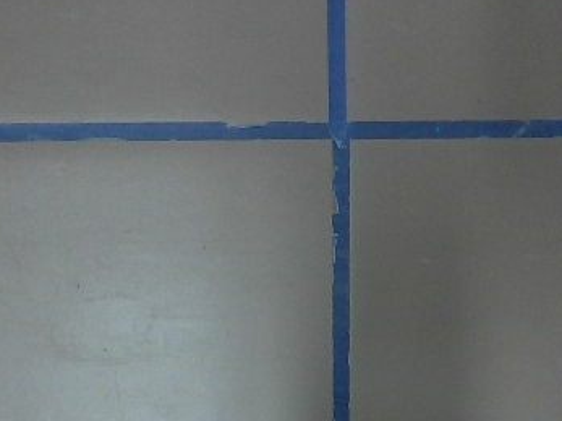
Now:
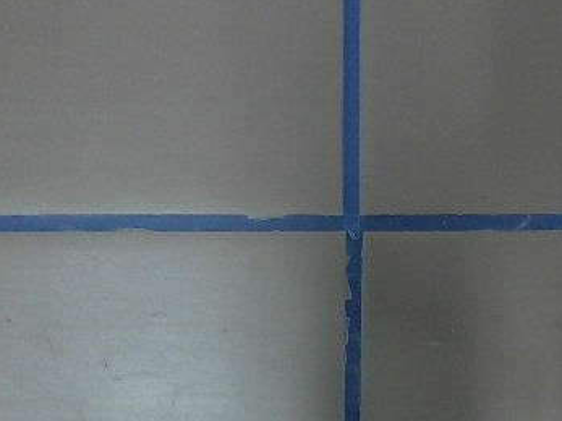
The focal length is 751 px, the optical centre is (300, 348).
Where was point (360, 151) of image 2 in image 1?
[346, 52]
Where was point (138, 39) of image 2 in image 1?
out of view
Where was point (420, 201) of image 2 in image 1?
[411, 106]
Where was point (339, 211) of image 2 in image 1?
[324, 118]
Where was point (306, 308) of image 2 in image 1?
[291, 223]
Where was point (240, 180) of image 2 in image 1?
[219, 84]
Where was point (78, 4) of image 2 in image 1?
out of view
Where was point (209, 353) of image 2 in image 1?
[188, 273]
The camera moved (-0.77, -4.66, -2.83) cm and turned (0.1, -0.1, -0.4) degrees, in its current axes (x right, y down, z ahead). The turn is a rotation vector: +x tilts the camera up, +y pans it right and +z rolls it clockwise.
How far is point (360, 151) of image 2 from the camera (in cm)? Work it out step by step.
In image 1: (346, 52)
Lens distortion: small
With the camera's turn undone = (346, 52) rotated by (-0.1, 0.1, 0.4) degrees = (349, 54)
Shift in y = 54 − 151 = -97 px
Pixels from centre = 54 − 348 = -294 px
Depth = (focal length × move down − pixels from centre × move ahead) / shift = (751 × (-4.66) − (-294) × (-2.83)) / (-97) = (-3499.66 − 832.02) / (-97) = -4331.68 / (-97) = 44.7 cm
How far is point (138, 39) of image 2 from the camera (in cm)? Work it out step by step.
In image 1: out of view, so can't triangulate
Estimated depth ≈ 43.5 cm
